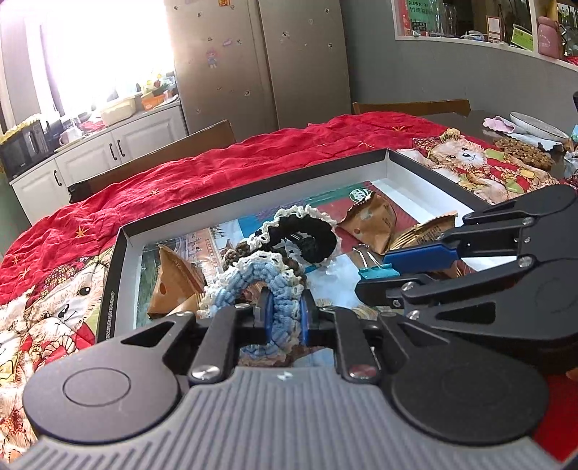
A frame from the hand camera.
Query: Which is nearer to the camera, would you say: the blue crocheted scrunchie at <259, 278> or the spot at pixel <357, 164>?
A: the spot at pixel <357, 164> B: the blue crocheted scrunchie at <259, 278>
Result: B: the blue crocheted scrunchie at <259, 278>
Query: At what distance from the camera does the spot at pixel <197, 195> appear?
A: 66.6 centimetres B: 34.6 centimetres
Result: B: 34.6 centimetres
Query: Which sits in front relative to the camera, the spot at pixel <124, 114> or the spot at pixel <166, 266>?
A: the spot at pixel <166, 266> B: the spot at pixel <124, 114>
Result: A: the spot at pixel <166, 266>
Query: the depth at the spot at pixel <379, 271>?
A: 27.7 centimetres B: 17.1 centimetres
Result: B: 17.1 centimetres
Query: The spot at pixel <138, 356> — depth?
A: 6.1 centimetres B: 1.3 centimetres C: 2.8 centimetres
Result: A: 6.1 centimetres
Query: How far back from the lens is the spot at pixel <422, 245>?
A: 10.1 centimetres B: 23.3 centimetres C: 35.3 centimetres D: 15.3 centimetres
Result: D: 15.3 centimetres
